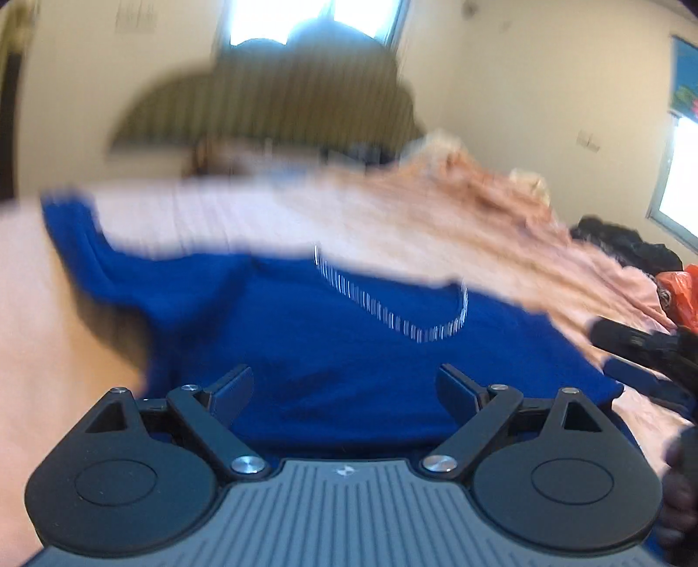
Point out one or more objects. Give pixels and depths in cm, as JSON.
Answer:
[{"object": "olive headboard", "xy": [271, 109], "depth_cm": 131.8}, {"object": "peach bedsheet", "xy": [415, 227], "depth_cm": 58.9}, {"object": "blue knit sweater", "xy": [349, 349], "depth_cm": 24.4}]

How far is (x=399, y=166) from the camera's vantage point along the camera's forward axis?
3.159 ft

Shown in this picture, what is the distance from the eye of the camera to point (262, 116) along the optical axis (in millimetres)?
1307

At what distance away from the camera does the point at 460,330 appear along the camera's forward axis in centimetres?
31.3

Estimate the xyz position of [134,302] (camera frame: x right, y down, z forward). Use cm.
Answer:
(-12.5, 0.7, 16.8)

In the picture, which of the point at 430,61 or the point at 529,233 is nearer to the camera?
the point at 529,233

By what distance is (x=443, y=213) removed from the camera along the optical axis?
0.727m

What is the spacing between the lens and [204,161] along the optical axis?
1113 millimetres

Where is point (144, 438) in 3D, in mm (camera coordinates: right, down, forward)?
(-46, 34, 60)

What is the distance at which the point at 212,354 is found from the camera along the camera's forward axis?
0.199 meters

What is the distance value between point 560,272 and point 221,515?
71.6 cm

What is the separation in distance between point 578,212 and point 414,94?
138.6 cm

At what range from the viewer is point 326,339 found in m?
0.248

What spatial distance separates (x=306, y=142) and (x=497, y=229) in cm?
116.1

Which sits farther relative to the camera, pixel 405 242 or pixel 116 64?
pixel 116 64

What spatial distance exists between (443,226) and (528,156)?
186.2cm

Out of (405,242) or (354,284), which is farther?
(405,242)

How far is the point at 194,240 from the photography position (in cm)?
34.7
